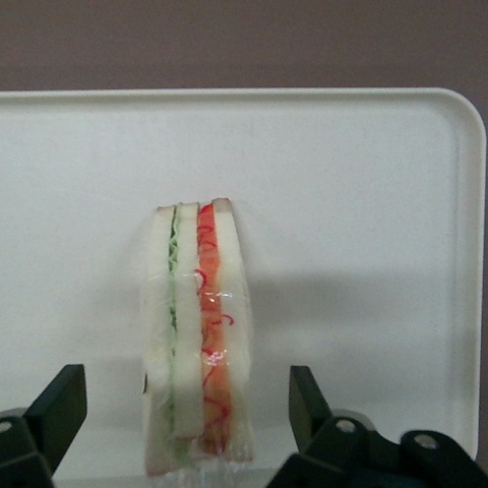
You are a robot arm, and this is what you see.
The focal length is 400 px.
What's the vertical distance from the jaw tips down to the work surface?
92 millimetres
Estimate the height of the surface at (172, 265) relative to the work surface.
43 millimetres
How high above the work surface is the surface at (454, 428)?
0 millimetres
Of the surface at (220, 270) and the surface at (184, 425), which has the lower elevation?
the surface at (220, 270)
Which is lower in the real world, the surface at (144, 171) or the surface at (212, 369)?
the surface at (144, 171)
